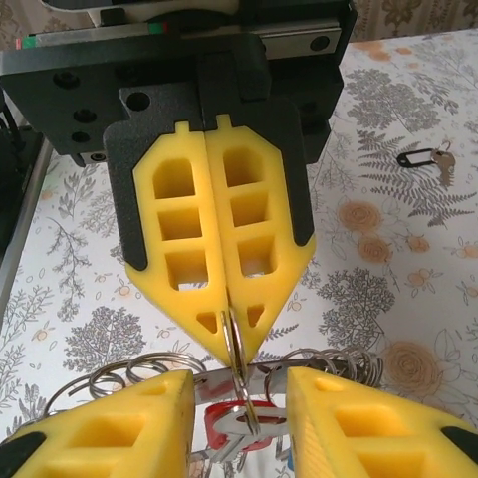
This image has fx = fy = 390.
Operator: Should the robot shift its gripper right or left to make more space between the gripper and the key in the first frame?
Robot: left
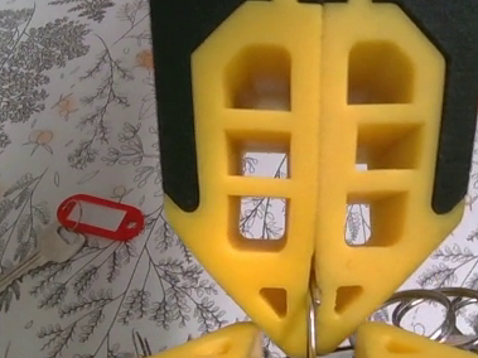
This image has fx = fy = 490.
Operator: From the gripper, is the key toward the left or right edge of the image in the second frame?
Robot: left
